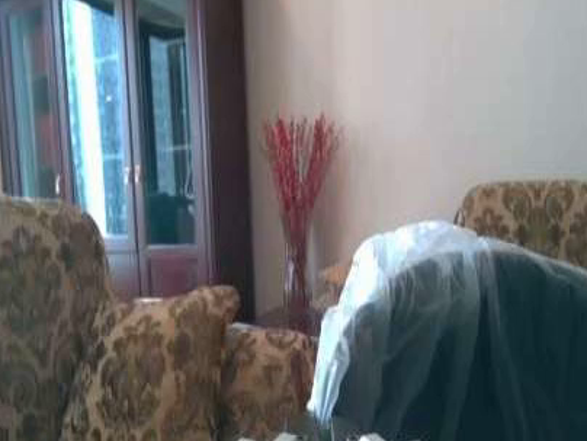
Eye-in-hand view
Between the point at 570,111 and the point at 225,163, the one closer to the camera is the point at 570,111.
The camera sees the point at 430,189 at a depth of 2.38 m.
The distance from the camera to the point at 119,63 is 2.63 m.
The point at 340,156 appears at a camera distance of 2.57 m.
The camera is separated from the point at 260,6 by 2.75 m.
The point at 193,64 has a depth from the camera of 2.43 m.
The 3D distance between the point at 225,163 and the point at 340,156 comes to 0.62 m.
